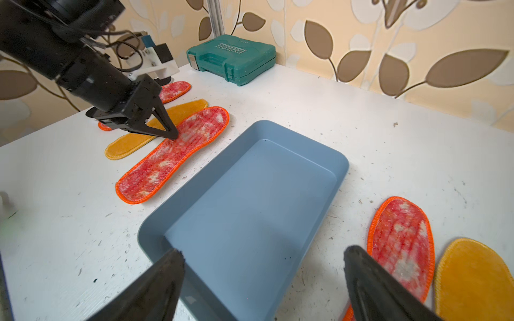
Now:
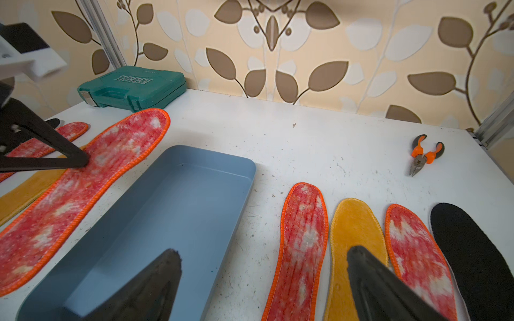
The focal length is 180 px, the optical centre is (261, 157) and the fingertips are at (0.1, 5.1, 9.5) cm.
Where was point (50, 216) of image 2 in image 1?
[156, 166]
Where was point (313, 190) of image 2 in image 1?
[416, 212]
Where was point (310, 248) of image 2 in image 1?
[406, 282]
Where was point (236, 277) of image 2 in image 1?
[309, 276]
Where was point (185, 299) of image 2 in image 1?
[258, 275]
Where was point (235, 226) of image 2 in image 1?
[316, 223]
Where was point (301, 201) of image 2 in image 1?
[397, 220]
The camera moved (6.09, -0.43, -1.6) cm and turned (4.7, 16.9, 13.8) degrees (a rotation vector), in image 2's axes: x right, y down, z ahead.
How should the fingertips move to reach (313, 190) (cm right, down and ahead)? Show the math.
In image 1: (416, 212)
Lens distortion: small
Corrected for the turn = (416, 212) rotated by (-4.7, -16.9, -13.8) degrees = (351, 190)
Shift in x = 351 - 313 = 38 px
Pixels from centre = 351 - 261 = 90 px
Depth = (focal length · move right - pixels from centre · move ahead) / shift = (180 · 6.09 - 90 · (-1.6)) / 38 = (1096.2 - (-144)) / 38 = 1240.2 / 38 = 32.6 cm
Right of the camera ≈ 9.4 cm
Down from the camera ≈ 5.6 cm
Offset = (right, down, depth) - fingertips = (9.4, 5.6, 32.6) - (0.1, 5.1, 9.5) = (9.3, 0.5, 23.1) cm
Would closing now pinch that exact spot? no
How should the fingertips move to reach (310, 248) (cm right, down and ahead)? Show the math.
In image 1: (406, 282)
Lens distortion: small
Corrected for the turn = (406, 282) rotated by (-4.7, -16.9, -13.8) degrees = (360, 251)
Shift in x = 360 - 310 = 50 px
Pixels from centre = 360 - 261 = 99 px
Depth = (focal length · move right - pixels from centre · move ahead) / shift = (180 · 6.09 - 99 · (-1.6)) / 50 = (1096.2 - (-158.4)) / 50 = 1254.6 / 50 = 25.1 cm
Right of the camera ≈ 6.9 cm
Down from the camera ≈ 11.9 cm
Offset = (right, down, depth) - fingertips = (6.9, 11.9, 25.1) - (0.1, 5.1, 9.5) = (6.8, 6.8, 15.6) cm
Would closing now pinch that exact spot? no
